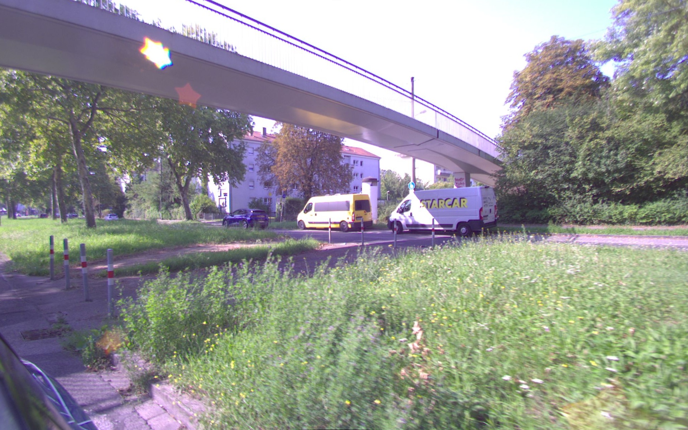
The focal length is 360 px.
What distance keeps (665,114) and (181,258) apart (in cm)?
2681

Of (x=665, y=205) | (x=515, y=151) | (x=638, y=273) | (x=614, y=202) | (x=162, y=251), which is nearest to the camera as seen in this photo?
(x=638, y=273)

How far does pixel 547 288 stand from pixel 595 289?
1.72 feet

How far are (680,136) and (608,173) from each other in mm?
3939

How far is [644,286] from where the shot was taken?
4353 mm

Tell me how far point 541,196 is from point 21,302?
25337 mm

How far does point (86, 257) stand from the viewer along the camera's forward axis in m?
12.4

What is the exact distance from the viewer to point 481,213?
57.2 ft

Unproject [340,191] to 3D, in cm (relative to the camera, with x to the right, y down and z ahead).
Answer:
(22, -239, 3859)

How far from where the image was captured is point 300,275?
8.84 m

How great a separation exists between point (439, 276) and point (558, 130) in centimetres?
2173

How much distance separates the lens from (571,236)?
16730 mm

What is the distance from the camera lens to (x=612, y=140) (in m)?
21.7

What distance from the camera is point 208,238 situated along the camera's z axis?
1775 centimetres

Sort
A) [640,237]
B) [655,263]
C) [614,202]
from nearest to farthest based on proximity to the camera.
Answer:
1. [655,263]
2. [640,237]
3. [614,202]

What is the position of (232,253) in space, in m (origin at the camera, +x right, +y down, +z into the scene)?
(-3.88, 1.42, 12.97)

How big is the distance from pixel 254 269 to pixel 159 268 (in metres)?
3.24

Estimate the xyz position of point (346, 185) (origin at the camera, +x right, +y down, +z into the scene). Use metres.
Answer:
(0.87, -2.93, 38.15)

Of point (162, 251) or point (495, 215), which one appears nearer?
point (162, 251)

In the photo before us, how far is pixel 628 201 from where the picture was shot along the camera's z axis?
2196 cm

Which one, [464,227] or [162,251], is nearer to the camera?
[162,251]

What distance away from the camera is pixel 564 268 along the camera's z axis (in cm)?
597

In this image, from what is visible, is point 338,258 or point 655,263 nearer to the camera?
point 655,263
